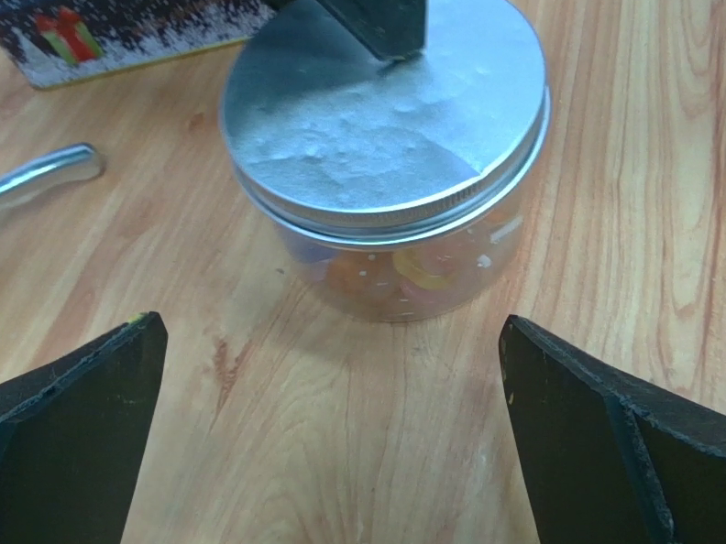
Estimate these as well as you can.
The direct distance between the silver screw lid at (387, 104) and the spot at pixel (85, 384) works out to 0.092 meters.
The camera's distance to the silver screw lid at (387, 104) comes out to 0.144 meters.
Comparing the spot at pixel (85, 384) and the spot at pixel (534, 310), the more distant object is the spot at pixel (534, 310).
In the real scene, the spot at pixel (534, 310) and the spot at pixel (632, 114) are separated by 0.085 meters, point to point.
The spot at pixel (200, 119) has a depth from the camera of 0.244 meters.
